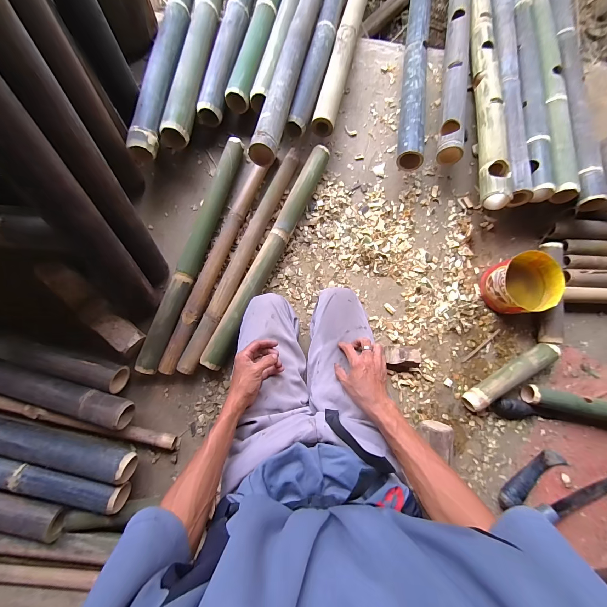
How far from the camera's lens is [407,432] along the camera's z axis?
0.41 m

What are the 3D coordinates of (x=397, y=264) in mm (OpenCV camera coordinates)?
(259, -108, 751)

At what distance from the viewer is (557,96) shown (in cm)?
74.2

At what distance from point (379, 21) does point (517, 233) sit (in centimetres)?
92.7

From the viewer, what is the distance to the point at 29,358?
62.2cm

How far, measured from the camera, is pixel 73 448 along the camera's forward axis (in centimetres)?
59.2

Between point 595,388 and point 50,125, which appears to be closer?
point 50,125

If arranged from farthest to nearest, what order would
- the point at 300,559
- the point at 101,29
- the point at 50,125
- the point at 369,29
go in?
the point at 369,29, the point at 101,29, the point at 50,125, the point at 300,559

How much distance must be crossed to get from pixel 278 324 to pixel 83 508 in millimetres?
574

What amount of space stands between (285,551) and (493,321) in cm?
74.2

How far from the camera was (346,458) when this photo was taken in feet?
1.27

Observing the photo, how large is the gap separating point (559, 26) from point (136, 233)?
1.37 meters

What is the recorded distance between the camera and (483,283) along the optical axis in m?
0.74

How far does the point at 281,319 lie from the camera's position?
0.61 metres

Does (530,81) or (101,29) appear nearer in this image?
(101,29)

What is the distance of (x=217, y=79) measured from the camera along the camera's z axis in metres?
0.68

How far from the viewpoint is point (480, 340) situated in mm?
730

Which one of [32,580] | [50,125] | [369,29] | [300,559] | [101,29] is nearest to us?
[300,559]

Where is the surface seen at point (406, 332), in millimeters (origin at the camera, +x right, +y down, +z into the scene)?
(276, 78, 729)

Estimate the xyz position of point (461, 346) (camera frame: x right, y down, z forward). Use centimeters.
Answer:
(42.3, 11.5, 72.6)

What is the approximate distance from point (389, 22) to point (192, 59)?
81.6cm

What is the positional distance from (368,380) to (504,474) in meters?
0.52

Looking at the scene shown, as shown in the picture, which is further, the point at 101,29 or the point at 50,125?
the point at 101,29
